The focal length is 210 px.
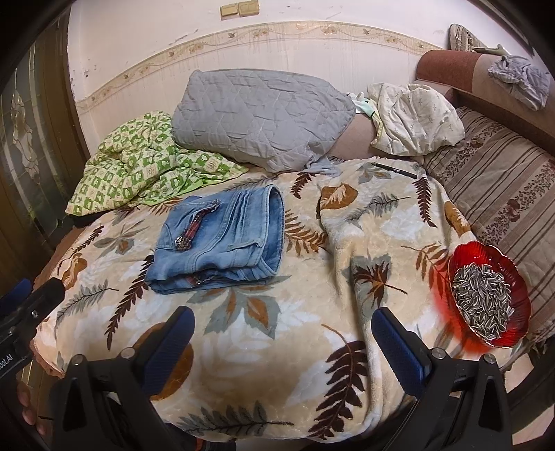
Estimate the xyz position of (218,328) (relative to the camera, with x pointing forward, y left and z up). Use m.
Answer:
(0.269, 0.087, -0.116)

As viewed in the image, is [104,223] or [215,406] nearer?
[215,406]

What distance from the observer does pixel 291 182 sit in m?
0.552

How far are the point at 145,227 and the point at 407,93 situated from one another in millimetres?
923

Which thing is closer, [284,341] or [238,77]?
[284,341]

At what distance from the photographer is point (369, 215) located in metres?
0.393

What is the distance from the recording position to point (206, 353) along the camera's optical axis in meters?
0.241

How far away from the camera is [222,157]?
0.601 metres

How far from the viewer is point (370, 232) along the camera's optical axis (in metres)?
0.380

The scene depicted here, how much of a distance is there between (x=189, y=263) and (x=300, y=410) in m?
0.233

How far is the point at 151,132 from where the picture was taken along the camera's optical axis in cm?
58.2

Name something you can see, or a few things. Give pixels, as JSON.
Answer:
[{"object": "red seed bowl", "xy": [520, 288]}]

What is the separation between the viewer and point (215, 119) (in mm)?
554

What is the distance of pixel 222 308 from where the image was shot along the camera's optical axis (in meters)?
0.295

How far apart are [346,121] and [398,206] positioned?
360 millimetres

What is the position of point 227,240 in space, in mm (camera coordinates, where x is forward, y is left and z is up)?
(322, 83, 5)

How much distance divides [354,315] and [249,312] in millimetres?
144

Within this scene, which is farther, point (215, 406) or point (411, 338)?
point (215, 406)
